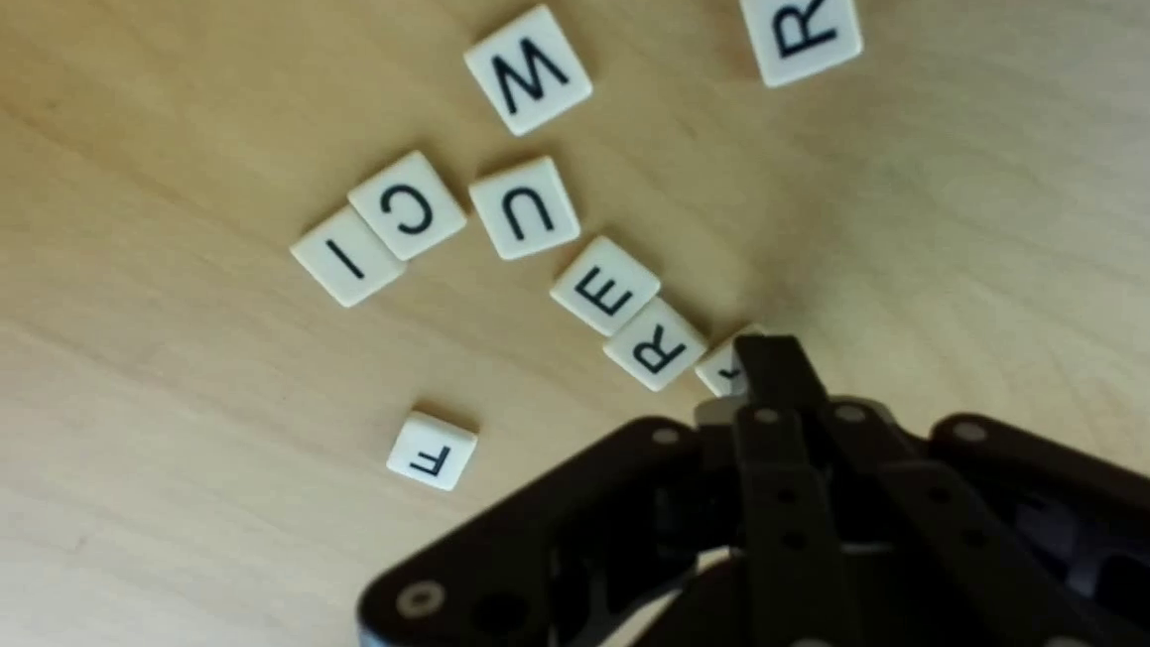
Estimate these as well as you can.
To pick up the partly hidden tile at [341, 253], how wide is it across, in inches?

0.7 in

